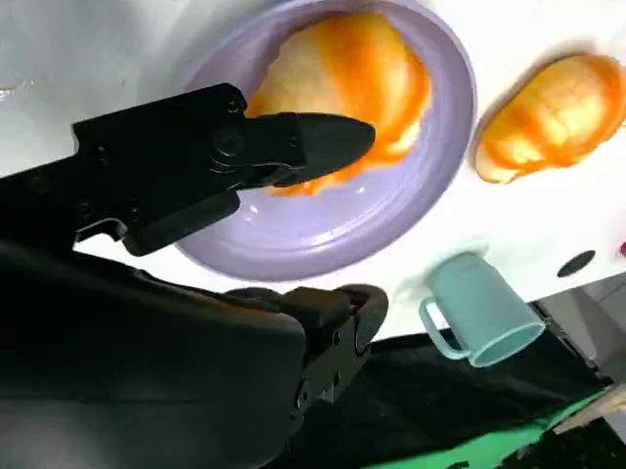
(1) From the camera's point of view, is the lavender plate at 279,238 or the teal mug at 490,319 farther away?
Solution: The teal mug
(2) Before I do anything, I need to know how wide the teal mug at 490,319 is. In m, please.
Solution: About 0.125 meters
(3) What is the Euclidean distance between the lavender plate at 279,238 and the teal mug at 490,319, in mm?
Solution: About 228 millimeters
